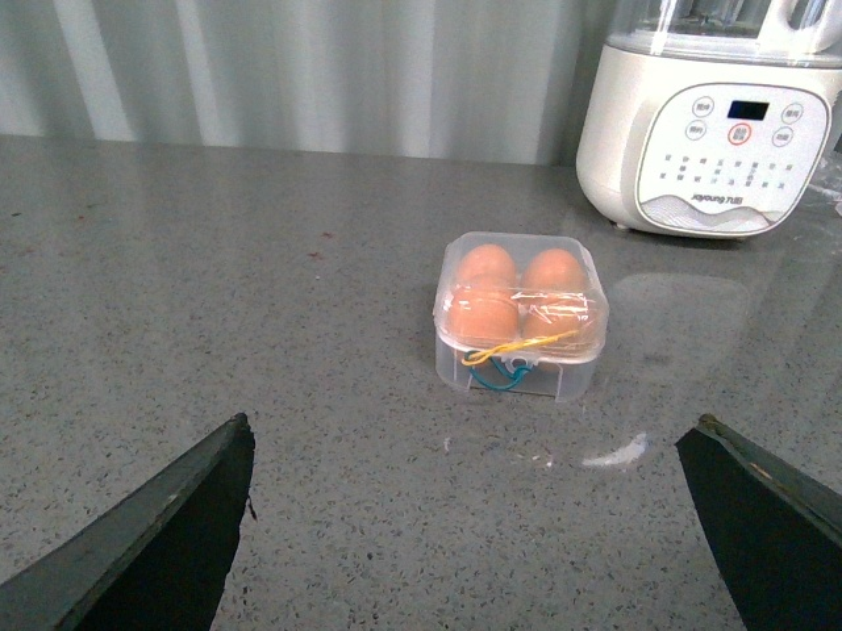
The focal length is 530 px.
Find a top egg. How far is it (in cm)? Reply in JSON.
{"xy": [487, 262], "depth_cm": 33.6}
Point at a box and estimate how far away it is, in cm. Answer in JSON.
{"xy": [521, 305], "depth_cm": 30.0}
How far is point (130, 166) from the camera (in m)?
0.664
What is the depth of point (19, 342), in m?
0.337
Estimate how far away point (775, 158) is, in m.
0.454
